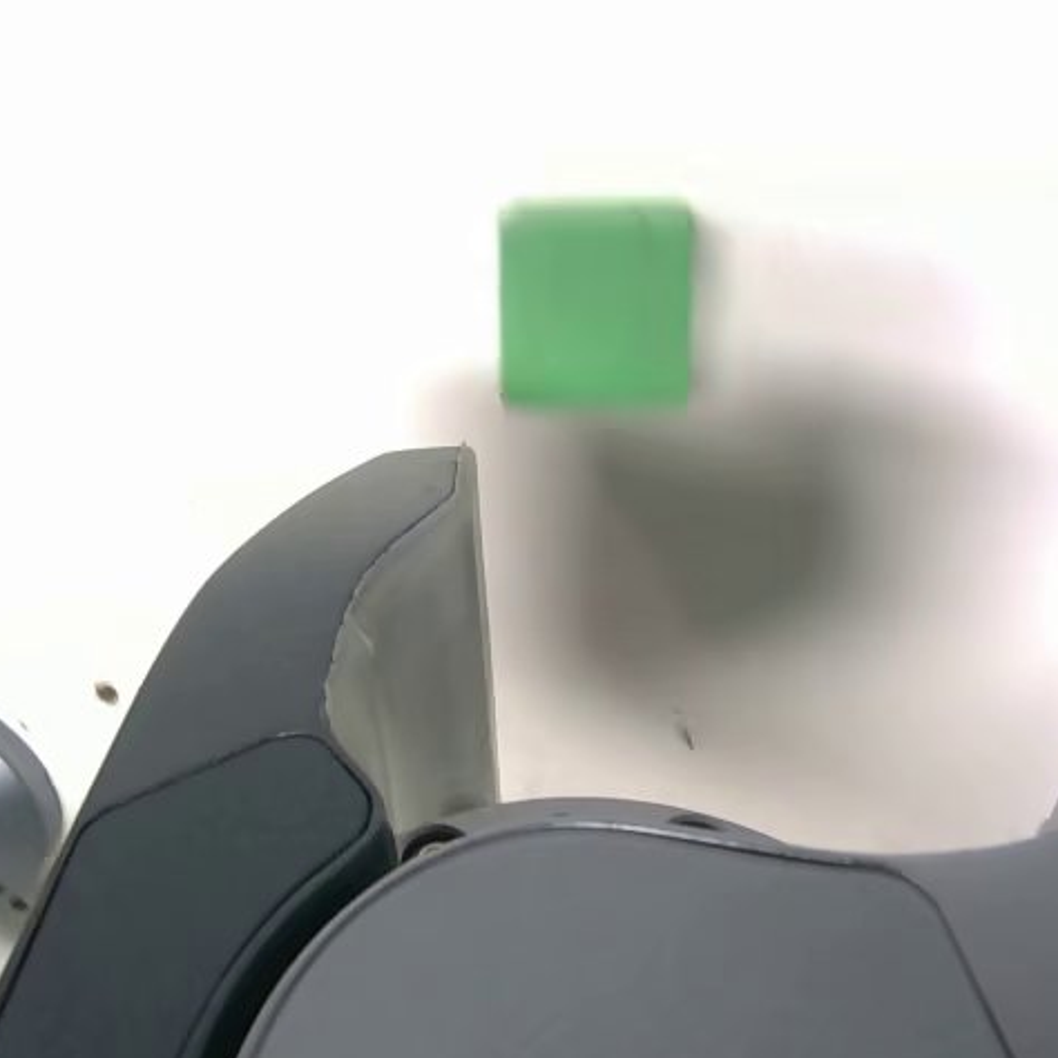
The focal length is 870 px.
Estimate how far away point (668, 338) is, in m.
0.181
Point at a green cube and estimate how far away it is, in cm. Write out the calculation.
Location: (594, 280)
Edges: (501, 304), (690, 304)
Size in the image = 690 - 501 = 189 px
Physical size ≈ 3.9 cm
Distance from the camera = focal length · physical size / size in the image = 870 · 3.9 / 189 = 18.0 cm
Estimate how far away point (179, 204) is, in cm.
22.4
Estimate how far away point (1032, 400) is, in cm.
21.5
